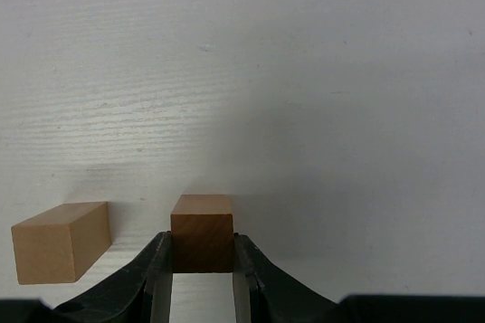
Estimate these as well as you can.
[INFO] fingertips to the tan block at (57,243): 6 cm.
